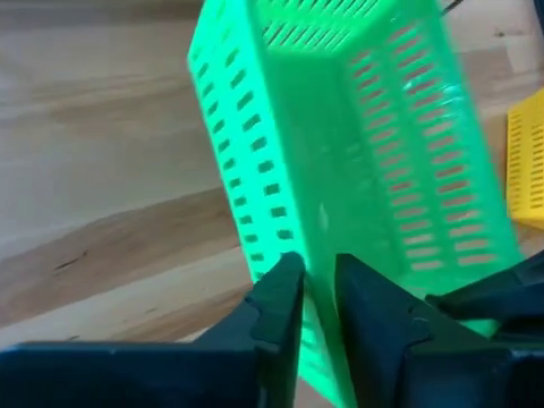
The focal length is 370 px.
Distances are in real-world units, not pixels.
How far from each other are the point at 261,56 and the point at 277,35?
0.329 feet

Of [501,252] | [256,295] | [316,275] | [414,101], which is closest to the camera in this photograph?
[256,295]

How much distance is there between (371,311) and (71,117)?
22.8 centimetres

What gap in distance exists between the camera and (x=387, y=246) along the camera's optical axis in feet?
0.729

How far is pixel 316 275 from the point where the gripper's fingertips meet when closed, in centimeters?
0.6

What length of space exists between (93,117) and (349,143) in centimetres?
16.3

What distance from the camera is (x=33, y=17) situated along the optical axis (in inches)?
9.09

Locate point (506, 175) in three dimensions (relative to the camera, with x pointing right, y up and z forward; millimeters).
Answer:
(258, 32, 389)

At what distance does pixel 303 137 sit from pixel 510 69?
1.174ft

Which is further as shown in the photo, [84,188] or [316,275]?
[84,188]

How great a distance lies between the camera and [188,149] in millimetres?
259

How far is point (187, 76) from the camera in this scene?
264mm

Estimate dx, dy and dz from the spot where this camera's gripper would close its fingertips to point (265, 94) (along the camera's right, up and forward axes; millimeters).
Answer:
(-18, 55, 10)

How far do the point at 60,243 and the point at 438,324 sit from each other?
0.735 ft

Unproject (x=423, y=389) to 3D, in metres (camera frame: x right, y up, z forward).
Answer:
(0.023, -0.028, 0.053)

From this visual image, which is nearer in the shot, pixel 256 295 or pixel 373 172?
pixel 256 295

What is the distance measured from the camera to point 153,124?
0.826 ft

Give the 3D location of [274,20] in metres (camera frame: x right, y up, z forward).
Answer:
(0.002, 0.099, 0.199)

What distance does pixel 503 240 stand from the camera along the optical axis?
0.185m

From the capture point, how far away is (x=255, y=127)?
0.132m

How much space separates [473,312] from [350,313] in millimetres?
93

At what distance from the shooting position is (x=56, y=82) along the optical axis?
23.2 cm

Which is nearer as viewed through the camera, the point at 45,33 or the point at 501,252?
the point at 501,252

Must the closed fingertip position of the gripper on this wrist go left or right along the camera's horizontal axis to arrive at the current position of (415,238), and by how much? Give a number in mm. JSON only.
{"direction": "right", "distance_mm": 71}

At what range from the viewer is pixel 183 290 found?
0.812 feet

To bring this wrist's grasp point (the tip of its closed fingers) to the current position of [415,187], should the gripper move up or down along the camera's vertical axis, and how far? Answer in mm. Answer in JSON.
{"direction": "up", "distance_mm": 30}

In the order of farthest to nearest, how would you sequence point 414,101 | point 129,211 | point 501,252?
point 129,211 → point 414,101 → point 501,252
